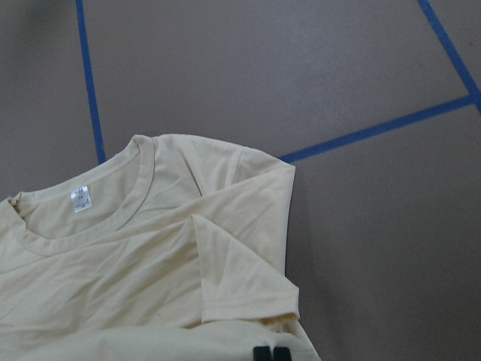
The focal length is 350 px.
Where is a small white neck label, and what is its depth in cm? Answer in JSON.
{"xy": [80, 197], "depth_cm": 38.9}
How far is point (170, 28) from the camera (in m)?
0.437
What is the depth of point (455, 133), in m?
0.334
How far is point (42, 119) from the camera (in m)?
0.432
